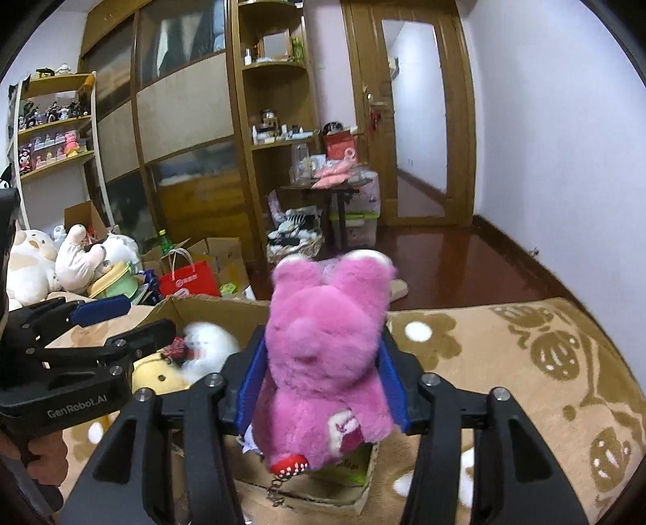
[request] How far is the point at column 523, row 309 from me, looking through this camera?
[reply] 28.9 cm.
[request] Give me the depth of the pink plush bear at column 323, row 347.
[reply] 9.0 cm.
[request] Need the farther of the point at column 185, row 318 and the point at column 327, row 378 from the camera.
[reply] The point at column 185, row 318.
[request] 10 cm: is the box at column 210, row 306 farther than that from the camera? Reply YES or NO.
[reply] YES.
